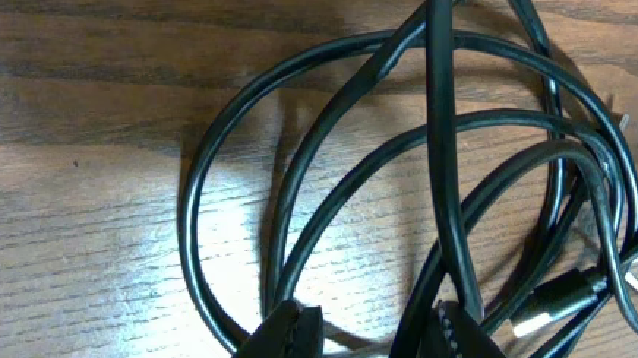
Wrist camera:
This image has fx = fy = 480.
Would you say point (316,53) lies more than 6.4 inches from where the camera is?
no
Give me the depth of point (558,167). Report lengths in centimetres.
14.9 centimetres
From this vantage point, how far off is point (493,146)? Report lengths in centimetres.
14.4 centimetres
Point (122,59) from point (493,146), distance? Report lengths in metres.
0.106 metres
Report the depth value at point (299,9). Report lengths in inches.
4.6 inches
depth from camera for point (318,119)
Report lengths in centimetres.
12.4 centimetres
